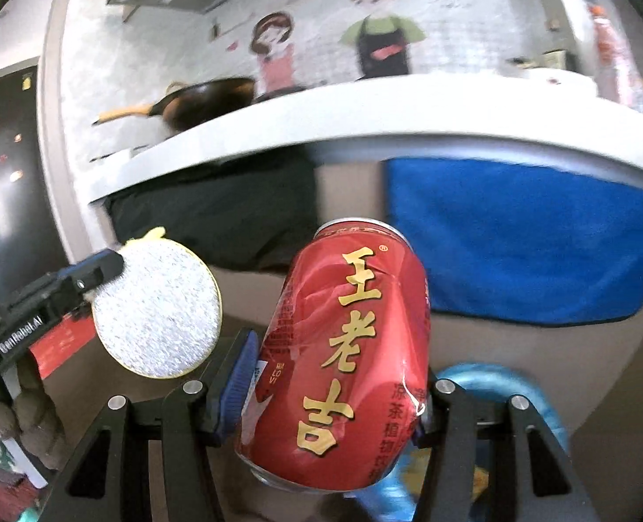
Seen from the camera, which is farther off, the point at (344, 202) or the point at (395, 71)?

the point at (395, 71)

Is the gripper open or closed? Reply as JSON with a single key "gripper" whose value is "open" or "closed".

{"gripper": "open"}

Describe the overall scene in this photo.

A gripper with black fingers is around a red drink can with gold Chinese characters, in what looks like a kitchen. Behind it, a dark cloth and a blue cloth hang below a white counter that has a frying pan on it. Cartoon figures decorate the wall above the counter.

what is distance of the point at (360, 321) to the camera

3.1 inches

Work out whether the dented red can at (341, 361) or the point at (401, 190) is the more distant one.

the point at (401, 190)

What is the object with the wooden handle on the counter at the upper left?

A dark frying pan

